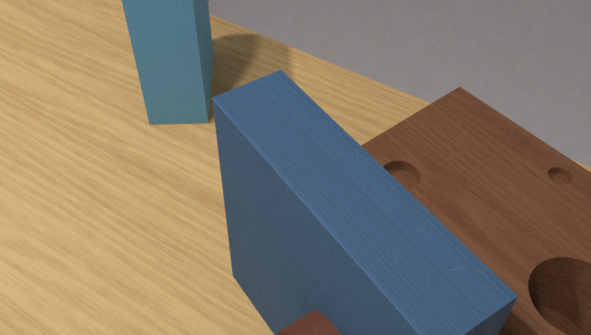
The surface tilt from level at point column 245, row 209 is 90°.
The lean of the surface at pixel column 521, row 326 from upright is 0°.
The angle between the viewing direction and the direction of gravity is 43°.
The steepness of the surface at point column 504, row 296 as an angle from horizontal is 0°.
